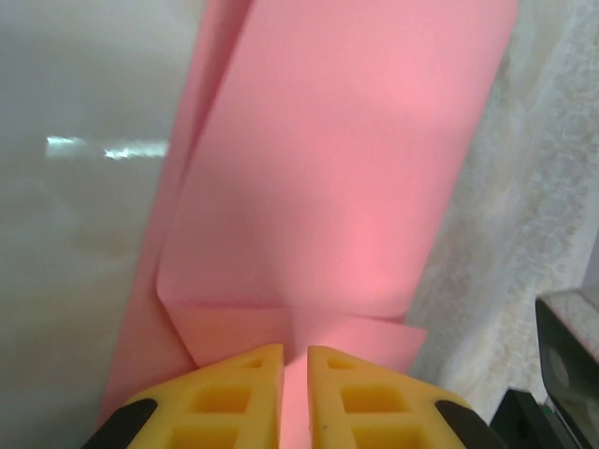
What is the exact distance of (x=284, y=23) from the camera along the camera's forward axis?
7.4 cm

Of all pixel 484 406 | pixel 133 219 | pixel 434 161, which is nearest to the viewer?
pixel 133 219

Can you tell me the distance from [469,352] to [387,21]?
186 mm

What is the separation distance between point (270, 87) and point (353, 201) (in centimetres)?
4.1

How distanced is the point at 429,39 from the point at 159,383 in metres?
0.117

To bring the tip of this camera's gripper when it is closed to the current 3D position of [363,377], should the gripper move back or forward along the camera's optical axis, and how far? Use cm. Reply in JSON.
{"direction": "back", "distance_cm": 2.2}

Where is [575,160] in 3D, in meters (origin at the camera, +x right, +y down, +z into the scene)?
(0.212, -0.051, 0.274)

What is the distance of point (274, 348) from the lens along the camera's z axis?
0.281 feet

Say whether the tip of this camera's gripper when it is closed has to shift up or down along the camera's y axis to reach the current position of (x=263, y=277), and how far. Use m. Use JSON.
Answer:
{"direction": "up", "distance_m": 0.023}

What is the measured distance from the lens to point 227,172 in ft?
0.243

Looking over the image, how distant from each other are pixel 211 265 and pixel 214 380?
23 mm

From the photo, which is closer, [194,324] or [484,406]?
[194,324]

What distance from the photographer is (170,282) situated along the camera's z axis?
0.071 metres

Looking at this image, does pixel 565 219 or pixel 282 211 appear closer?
pixel 282 211

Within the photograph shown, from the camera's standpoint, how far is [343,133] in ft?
0.308

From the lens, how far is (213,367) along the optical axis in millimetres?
77

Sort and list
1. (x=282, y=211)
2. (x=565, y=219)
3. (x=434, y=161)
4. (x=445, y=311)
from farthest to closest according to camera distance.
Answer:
(x=565, y=219) > (x=445, y=311) > (x=434, y=161) > (x=282, y=211)

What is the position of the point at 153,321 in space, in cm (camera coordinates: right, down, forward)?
(-2.7, 1.8, 7.1)

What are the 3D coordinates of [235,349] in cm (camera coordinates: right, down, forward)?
(-1.4, 2.9, 8.7)

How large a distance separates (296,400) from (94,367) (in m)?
0.062

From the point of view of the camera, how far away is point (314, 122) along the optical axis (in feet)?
0.284

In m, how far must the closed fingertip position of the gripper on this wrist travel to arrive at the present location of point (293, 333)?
0.008

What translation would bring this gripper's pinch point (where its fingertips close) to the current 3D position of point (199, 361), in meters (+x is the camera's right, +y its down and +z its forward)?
(-0.021, -0.005, -0.013)

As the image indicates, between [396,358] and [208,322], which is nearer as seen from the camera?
[208,322]

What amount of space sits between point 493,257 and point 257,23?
0.181 metres

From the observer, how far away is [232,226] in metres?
0.078

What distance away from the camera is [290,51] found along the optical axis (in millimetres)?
77
